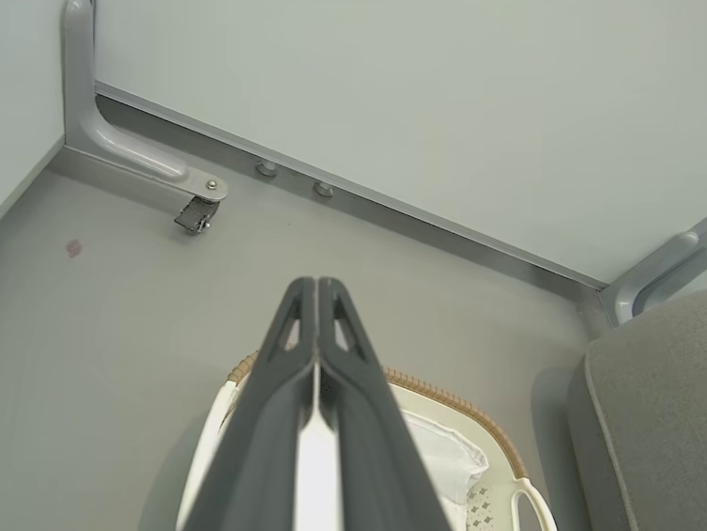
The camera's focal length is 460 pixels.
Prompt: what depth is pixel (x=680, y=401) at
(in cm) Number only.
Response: 50.8

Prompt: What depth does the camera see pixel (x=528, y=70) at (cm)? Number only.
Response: 59.4

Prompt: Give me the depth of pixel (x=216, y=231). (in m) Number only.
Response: 0.647

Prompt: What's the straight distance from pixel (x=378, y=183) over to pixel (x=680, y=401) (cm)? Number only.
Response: 46.3

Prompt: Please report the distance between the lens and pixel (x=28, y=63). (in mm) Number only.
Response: 383

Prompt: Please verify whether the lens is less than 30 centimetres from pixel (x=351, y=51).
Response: nope

